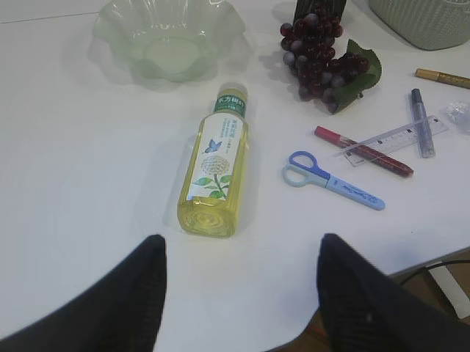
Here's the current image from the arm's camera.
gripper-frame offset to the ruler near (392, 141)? Right by 0.199 meters, down by 0.069 meters, forward by 0.351 meters.
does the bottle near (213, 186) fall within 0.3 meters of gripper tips Yes.
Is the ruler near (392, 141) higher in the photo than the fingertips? Yes.
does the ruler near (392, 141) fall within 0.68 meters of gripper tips Yes.
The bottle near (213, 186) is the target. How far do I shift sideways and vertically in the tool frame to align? Left by 0.025 meters, down by 0.073 meters.
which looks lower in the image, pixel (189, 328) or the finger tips Pixel (189, 328).
